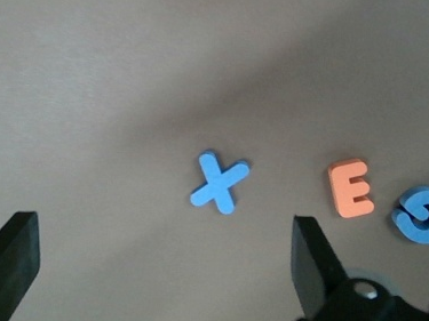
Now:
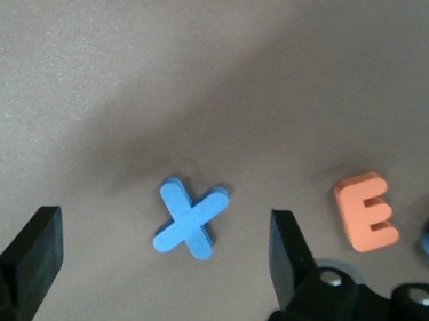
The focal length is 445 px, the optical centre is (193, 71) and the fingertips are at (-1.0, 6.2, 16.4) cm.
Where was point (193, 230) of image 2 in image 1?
[221, 190]
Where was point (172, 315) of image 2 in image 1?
[199, 257]
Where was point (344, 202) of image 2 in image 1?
[335, 179]
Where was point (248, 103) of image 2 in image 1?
[269, 99]
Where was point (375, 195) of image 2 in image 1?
[358, 175]
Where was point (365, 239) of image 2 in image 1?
[348, 208]
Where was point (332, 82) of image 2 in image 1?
[331, 89]
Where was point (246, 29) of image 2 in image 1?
[270, 45]
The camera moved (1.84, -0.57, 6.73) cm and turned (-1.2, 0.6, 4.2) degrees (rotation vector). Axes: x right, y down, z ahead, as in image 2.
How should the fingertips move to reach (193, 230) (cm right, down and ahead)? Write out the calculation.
Same point in image 1: (221, 190)
Lens distortion: small
Without the rotation = (221, 190) rotated by (1.2, -0.6, -4.2) degrees = (224, 178)
Shift in y = 178 - 230 = -52 px
Pixels from centre = 178 - 71 = 107 px
Depth = (focal length · move down - pixels from centre · move ahead) / shift = (445 · (-0.57) - 107 · 6.73) / (-52) = (-253.65 - 720.11) / (-52) = -973.76 / (-52) = 18.7 cm
Right of the camera = (x - centre x) · depth / focal length = (193 - 193) · 18.7 / 445 = 0.0 cm
Down from the camera = (y - centre y) · depth / focal length = (230 - 71) · 18.7 / 445 = 6.7 cm
From the fingertips = (right, down, depth) - fingertips = (0.0, 6.7, 18.7) - (-1.0, 6.2, 16.4) = (1.0, 0.5, 2.3) cm
Between the fingers? no
